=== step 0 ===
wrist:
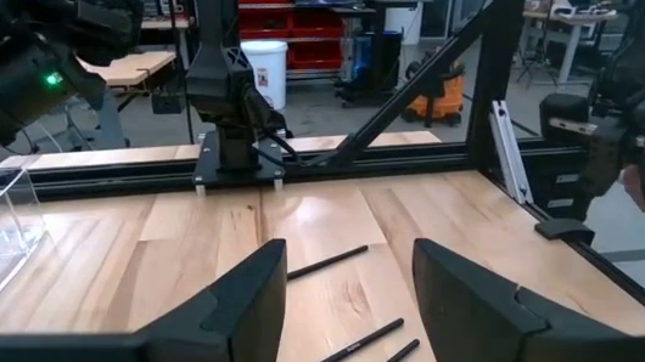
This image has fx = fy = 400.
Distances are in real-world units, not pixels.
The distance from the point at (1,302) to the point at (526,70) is 4.9 m.
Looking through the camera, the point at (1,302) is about 0.4 m away.
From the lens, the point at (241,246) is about 0.4 m away.
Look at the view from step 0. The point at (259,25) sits 3.9 m from the camera.
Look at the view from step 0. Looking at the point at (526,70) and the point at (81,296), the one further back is the point at (526,70).
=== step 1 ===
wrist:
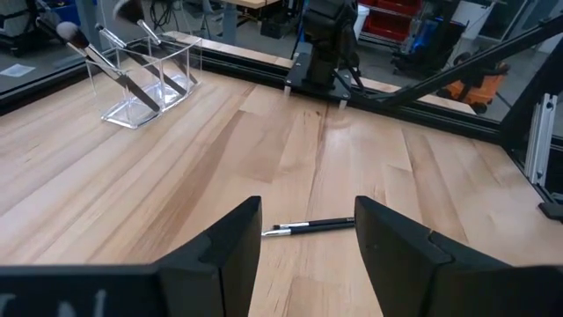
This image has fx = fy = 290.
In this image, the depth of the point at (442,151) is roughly 0.5 m.
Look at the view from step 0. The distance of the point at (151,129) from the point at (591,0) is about 4.4 m.
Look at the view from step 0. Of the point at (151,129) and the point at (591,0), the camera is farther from the point at (591,0).
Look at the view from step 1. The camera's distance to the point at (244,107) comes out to 0.5 m.
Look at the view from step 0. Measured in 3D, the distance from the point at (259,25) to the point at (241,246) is 3.9 m.
